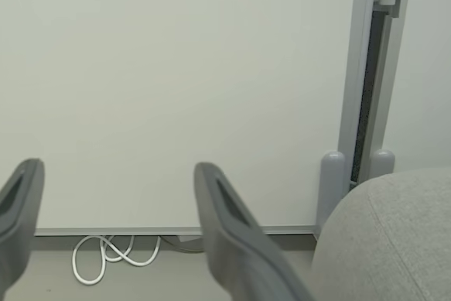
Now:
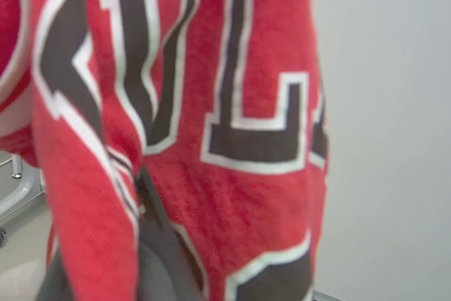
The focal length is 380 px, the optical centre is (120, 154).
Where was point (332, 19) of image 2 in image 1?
[104, 12]
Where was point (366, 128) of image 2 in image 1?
[156, 87]
